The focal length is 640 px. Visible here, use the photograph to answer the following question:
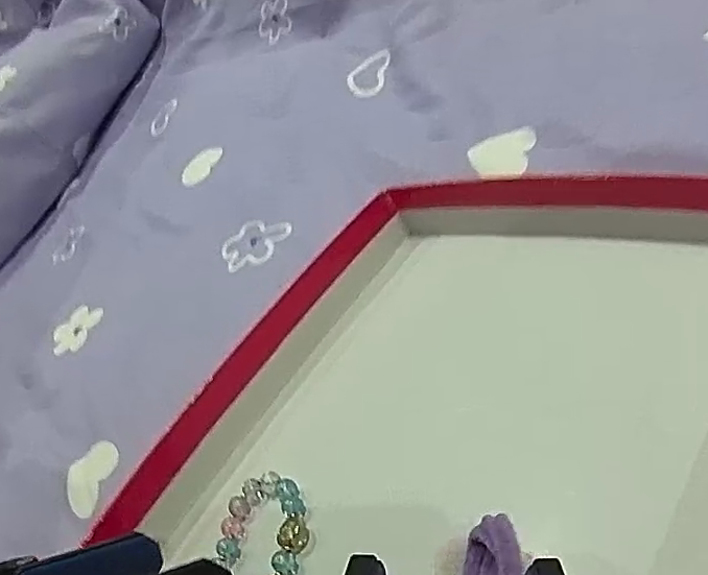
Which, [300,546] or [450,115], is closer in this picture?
[300,546]

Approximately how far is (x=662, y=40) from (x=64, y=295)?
42.9cm

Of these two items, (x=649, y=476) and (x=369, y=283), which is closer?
(x=649, y=476)

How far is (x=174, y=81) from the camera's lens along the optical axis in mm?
606

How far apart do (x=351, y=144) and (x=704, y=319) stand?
253mm

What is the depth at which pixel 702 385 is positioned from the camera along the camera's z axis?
0.558 feet

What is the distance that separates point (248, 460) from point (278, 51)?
37.4 cm

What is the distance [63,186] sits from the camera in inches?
24.80

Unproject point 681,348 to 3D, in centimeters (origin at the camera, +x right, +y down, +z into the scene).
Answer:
(10.3, 1.7, 18.5)

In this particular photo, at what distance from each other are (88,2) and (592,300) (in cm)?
69.3

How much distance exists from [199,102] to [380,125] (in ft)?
0.758

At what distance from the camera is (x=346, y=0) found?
1.509 feet

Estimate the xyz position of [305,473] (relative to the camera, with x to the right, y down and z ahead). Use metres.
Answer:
(-0.019, 0.067, 0.229)

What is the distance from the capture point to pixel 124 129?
0.630 meters

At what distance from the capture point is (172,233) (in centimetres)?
42.6

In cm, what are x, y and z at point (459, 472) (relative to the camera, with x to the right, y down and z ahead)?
(3.3, 5.8, 19.3)

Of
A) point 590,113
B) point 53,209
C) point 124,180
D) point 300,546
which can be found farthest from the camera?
point 53,209

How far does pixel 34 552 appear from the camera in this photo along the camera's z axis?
264 mm

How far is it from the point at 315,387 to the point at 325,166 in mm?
170

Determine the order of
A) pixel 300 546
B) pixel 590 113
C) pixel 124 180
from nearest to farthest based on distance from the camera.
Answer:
pixel 300 546 → pixel 590 113 → pixel 124 180

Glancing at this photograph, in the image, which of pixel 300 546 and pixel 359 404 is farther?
pixel 359 404

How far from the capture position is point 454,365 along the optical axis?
0.232 m

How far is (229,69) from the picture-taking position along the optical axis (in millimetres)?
546
